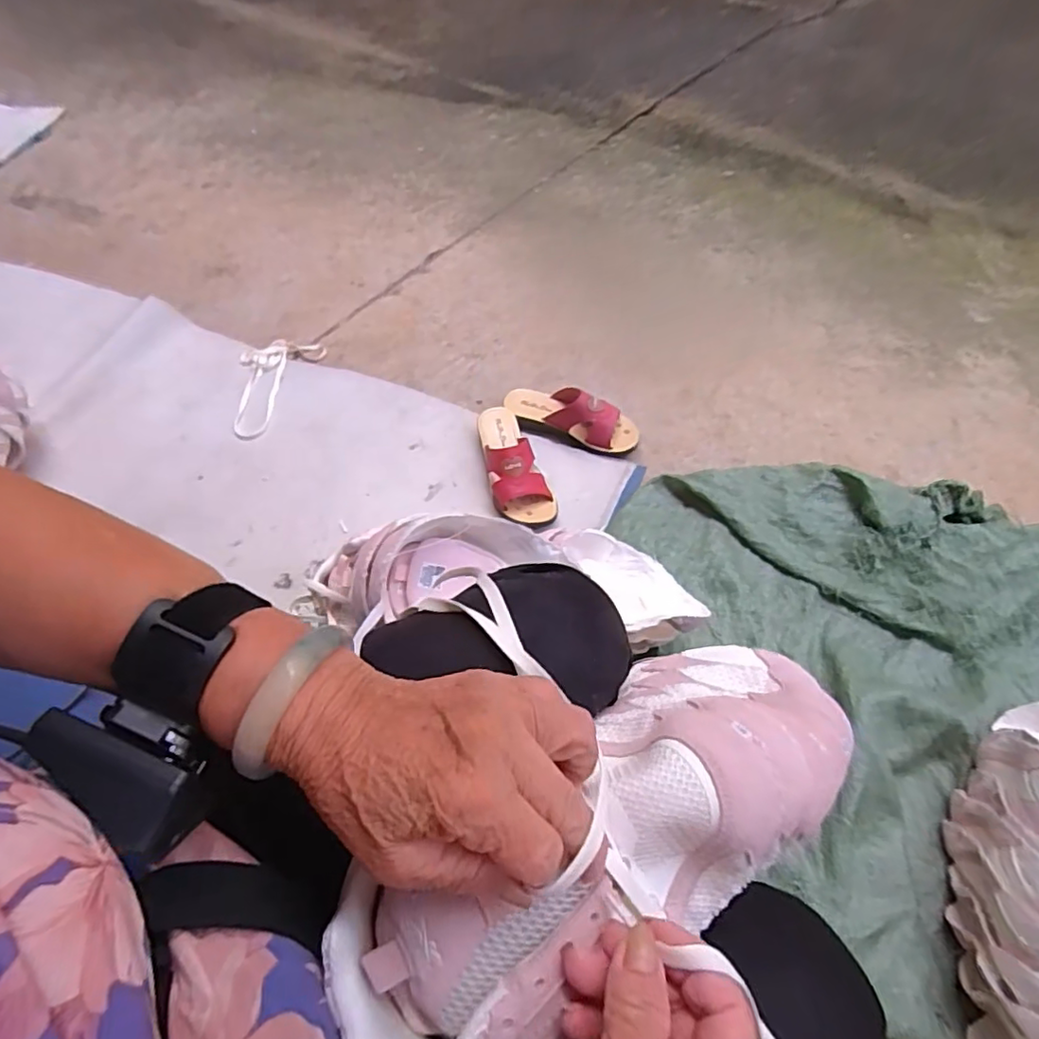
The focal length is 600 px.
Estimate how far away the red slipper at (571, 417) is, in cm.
96.4
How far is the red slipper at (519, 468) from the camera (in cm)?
92.0
